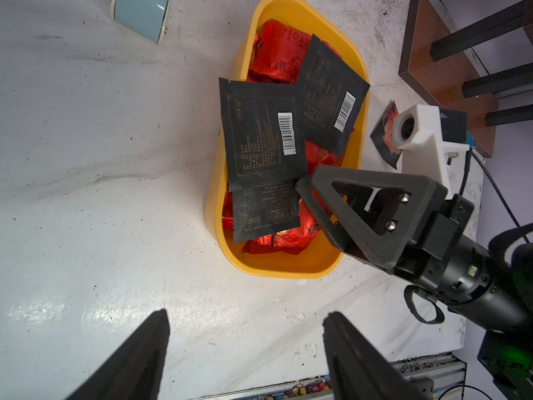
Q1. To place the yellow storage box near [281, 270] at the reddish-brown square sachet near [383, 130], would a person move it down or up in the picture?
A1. up

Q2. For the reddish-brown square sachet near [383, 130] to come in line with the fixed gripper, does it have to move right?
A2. no

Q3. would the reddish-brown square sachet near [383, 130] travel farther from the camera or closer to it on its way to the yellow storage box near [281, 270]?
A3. closer

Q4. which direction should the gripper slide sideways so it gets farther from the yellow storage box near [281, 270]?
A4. left

